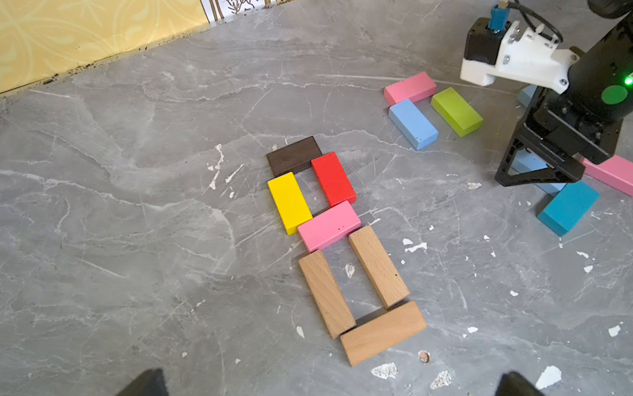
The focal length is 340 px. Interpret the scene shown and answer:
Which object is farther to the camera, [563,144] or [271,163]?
[271,163]

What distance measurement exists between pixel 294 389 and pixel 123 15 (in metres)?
0.527

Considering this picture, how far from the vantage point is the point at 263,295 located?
0.330 metres

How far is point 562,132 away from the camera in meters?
0.274

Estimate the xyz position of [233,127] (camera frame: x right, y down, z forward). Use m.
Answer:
(-0.105, -0.084, 0.432)

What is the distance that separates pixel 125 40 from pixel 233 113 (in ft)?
0.779

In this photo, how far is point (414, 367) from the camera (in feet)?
0.959

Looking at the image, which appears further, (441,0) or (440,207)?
(441,0)

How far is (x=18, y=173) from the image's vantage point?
1.375ft

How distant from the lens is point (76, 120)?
45.5 centimetres

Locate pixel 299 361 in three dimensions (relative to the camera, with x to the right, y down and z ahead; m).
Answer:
(-0.015, 0.135, 0.301)

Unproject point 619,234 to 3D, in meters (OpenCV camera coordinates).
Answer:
(0.306, 0.035, 0.333)

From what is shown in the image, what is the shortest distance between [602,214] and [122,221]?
0.513m

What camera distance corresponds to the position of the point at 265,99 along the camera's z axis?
0.452 meters

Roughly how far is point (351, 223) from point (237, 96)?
236 mm

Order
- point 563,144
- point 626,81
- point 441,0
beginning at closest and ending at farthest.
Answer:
point 626,81, point 563,144, point 441,0

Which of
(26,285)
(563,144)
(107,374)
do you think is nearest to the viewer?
(563,144)

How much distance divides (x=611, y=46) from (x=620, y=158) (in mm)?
182

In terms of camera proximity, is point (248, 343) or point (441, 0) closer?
point (248, 343)

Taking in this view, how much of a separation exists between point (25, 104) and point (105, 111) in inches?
4.66

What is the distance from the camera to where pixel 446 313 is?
0.311 m

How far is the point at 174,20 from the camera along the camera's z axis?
536 mm

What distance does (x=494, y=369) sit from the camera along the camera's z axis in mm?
286
